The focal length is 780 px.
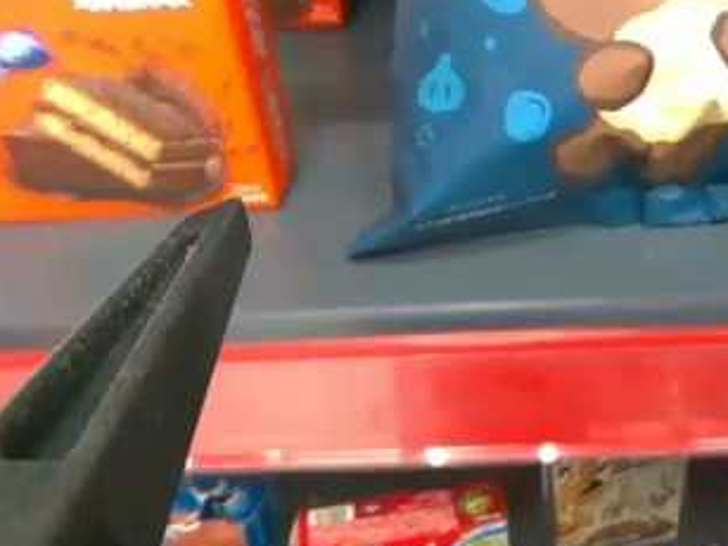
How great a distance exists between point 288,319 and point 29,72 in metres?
0.119

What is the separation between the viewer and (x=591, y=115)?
0.230 metres

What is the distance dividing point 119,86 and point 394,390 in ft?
0.447

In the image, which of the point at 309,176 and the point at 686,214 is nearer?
the point at 686,214

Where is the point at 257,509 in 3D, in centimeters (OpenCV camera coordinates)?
(-7.2, 16.6, 56.3)

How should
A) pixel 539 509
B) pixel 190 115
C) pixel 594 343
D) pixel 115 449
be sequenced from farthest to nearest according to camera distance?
pixel 539 509 > pixel 190 115 > pixel 594 343 > pixel 115 449

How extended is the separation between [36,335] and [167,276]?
17.3cm

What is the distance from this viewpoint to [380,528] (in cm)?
54.5

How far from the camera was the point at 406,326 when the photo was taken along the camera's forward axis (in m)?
0.243

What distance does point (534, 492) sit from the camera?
59.5 centimetres

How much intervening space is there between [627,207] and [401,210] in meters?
0.077

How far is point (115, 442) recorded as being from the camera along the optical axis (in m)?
0.085

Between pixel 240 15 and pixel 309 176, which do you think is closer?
pixel 240 15

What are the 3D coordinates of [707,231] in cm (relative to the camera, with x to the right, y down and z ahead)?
(11.9, -1.5, 25.3)

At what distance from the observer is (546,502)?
1.869 ft

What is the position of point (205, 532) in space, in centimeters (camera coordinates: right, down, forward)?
(-10.6, 17.8, 55.3)

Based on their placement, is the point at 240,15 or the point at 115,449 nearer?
the point at 115,449

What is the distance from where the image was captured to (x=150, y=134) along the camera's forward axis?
28.2 cm

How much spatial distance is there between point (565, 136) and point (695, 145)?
4.3 cm

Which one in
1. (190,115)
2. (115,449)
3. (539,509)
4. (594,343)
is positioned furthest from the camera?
(539,509)

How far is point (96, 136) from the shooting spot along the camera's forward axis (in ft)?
0.934

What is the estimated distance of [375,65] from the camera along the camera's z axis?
38.4 centimetres

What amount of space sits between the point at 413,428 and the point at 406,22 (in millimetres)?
134
